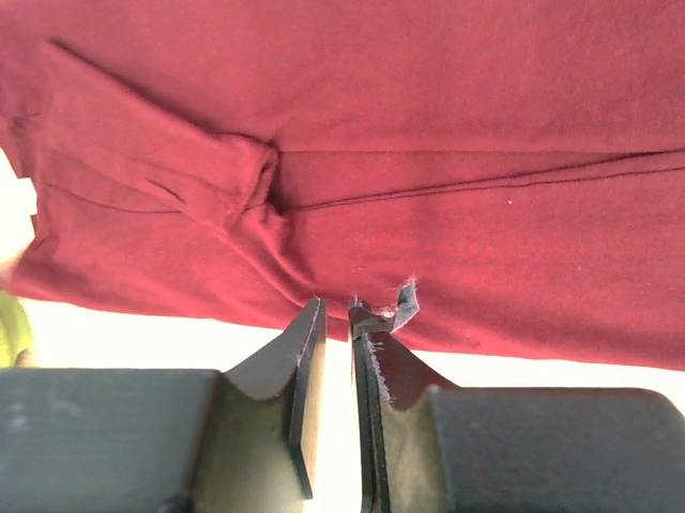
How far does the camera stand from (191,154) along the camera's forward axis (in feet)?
0.90

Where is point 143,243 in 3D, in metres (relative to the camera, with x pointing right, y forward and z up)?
(-0.148, 0.309, 0.010)

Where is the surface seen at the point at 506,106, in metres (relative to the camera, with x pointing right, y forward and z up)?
(0.080, 0.205, 0.074)

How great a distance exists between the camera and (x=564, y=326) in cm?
23.2

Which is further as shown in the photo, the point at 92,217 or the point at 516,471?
the point at 92,217

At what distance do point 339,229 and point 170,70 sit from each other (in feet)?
0.48

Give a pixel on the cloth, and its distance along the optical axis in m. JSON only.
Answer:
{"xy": [428, 140], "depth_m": 0.224}

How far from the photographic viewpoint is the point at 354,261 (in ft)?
0.88

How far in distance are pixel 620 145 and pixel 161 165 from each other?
0.27 metres

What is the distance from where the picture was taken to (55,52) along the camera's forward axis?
0.29m

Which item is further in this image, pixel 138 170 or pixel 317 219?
pixel 138 170

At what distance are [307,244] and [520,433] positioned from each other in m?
0.25

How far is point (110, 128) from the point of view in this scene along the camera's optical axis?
11.58 inches

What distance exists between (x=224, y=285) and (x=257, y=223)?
5.7 centimetres

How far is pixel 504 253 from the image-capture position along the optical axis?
0.757 feet

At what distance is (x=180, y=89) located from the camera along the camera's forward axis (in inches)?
10.46

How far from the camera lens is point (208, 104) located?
26.3cm

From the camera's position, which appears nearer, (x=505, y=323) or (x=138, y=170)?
(x=505, y=323)
